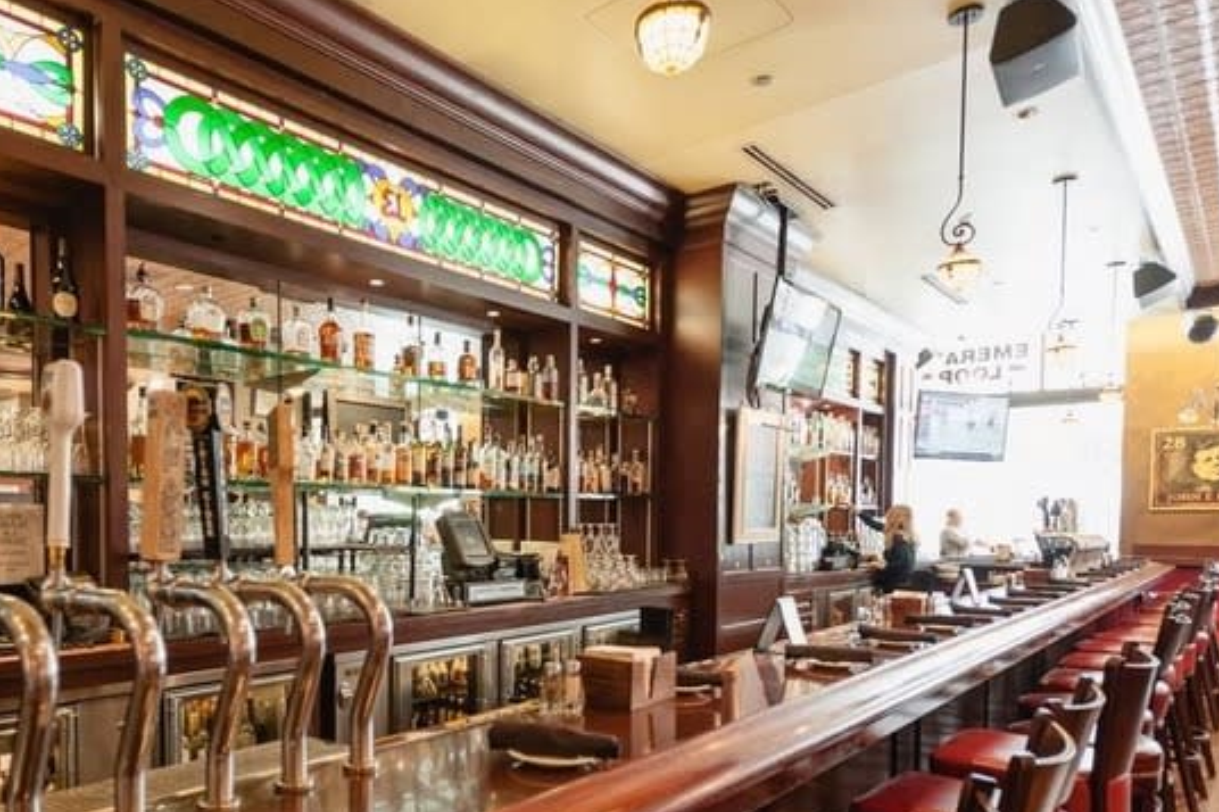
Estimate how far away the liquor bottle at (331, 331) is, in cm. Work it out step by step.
Endpoints: (329, 298), (329, 363)
Physical size ≈ 27.2 cm
Apparent size = 363 - 298 = 65 px
Focal length ≈ 860 px
Distance from the camera = focal length * physical size / apparent size = 860 * 27.2 / 65 = 359.9 cm
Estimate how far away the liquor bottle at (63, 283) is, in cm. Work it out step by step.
Endpoints: (65, 238), (64, 320)
Physical size ≈ 25.9 cm
Apparent size = sqrt((65 - 64)^2 + (320 - 238)^2) = 82 px
Distance from the camera = focal length * physical size / apparent size = 860 * 25.9 / 82 = 271.6 cm
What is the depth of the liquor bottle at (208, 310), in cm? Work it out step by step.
Endpoints: (206, 286), (206, 338)
Physical size ≈ 19.4 cm
Apparent size = 338 - 286 = 52 px
Distance from the camera = focal length * physical size / apparent size = 860 * 19.4 / 52 = 320.8 cm
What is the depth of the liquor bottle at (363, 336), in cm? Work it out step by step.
Endpoints: (363, 303), (362, 370)
Physical size ≈ 29.0 cm
Apparent size = sqrt((363 - 362)^2 + (370 - 303)^2) = 67 px
Distance from the camera = focal length * physical size / apparent size = 860 * 29.0 / 67 = 372.2 cm
